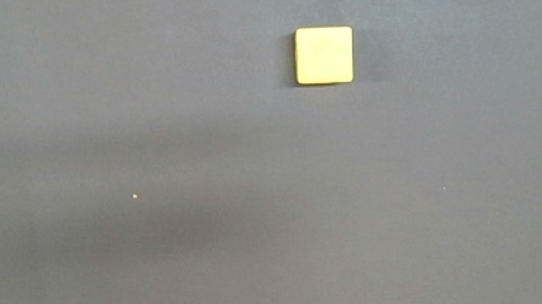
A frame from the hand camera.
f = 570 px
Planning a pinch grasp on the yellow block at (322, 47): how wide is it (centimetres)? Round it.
5 centimetres.

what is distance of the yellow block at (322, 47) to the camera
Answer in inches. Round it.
20 inches.

